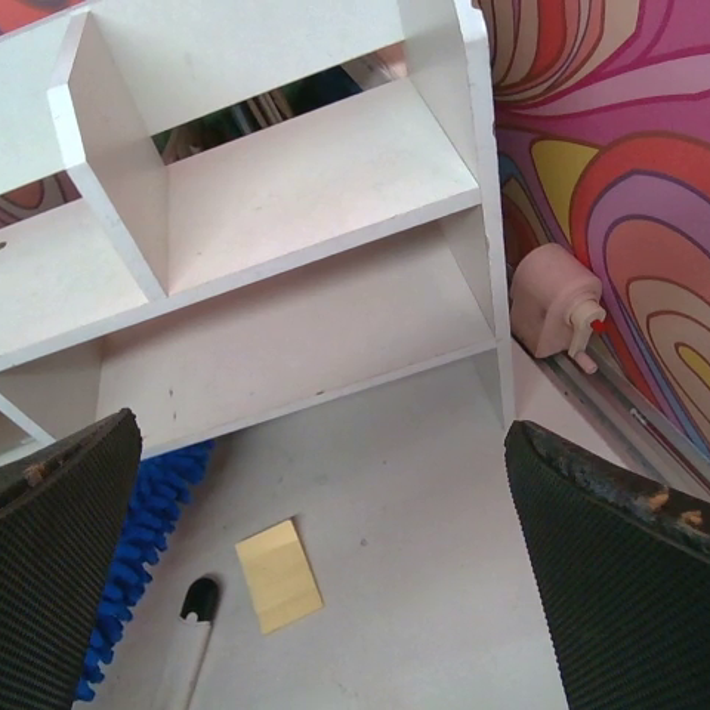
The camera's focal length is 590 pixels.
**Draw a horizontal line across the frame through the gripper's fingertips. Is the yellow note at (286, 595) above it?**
No

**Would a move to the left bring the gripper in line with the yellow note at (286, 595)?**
Yes

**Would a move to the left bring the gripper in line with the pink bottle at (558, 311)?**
No

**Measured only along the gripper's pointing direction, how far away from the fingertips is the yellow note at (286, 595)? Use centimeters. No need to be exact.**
About 7 cm

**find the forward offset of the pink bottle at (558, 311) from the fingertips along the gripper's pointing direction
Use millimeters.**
About 266 mm

